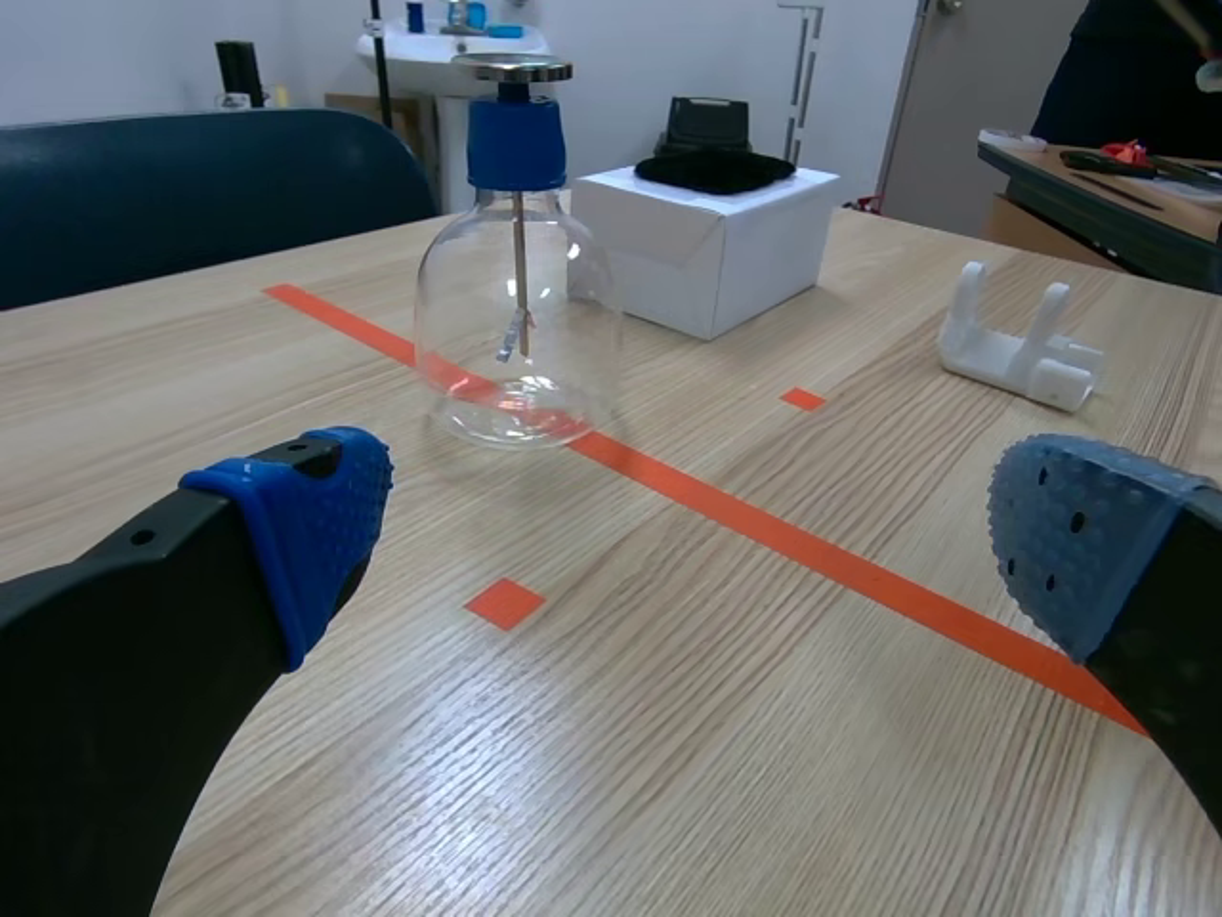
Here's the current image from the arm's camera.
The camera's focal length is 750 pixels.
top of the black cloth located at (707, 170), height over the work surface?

Its top is 9.1 cm up.

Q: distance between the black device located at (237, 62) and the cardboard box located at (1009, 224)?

It's about 156.6 cm.

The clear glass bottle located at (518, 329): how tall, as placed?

It's 15.2 cm tall.

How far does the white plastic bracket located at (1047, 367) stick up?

I'd say 4.4 cm.

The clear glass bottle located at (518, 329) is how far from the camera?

Depth: 30.5 cm.

